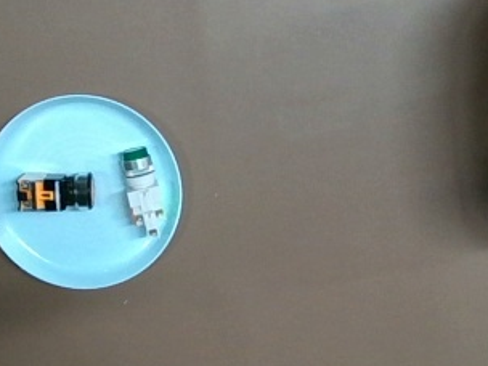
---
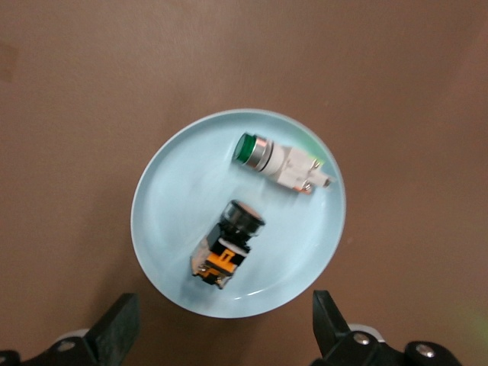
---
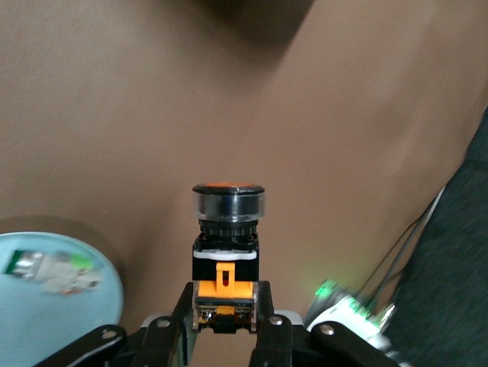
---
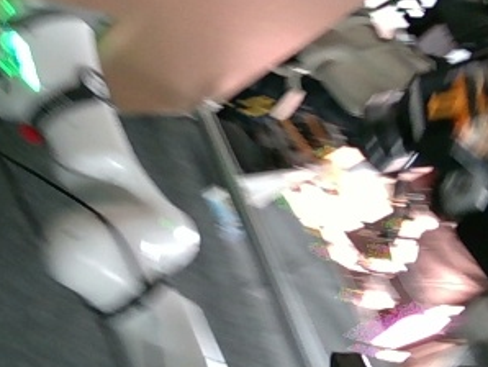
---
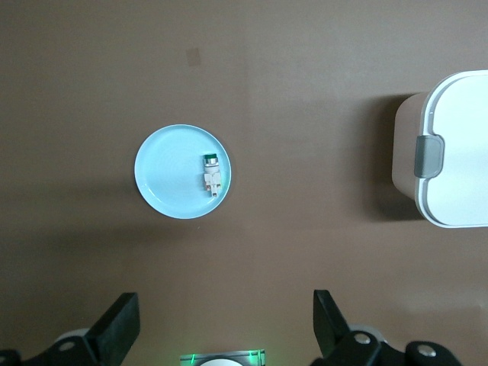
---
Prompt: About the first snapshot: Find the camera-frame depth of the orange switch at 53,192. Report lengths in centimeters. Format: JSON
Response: {"value_cm": 54.4}

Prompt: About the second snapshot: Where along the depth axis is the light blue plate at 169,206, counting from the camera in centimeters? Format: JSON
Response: {"value_cm": 24.7}

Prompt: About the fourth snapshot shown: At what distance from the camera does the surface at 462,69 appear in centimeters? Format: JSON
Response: {"value_cm": 42.6}

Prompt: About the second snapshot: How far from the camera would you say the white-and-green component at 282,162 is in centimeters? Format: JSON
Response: {"value_cm": 23.2}

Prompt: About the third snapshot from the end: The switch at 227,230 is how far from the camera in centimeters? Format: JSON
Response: {"value_cm": 13.7}

